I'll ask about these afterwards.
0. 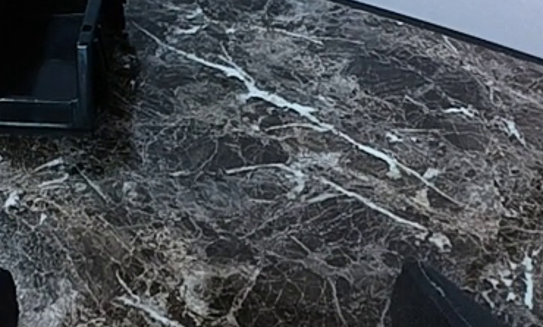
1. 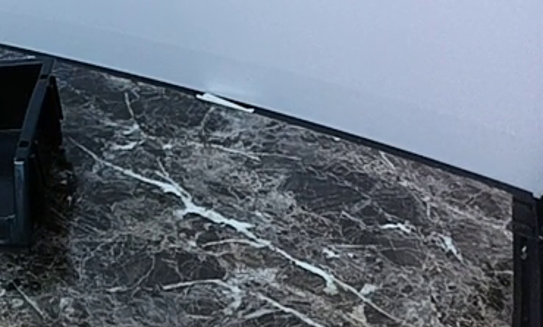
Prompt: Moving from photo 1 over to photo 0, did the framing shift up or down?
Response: Down

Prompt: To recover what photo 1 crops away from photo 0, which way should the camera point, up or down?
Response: Down

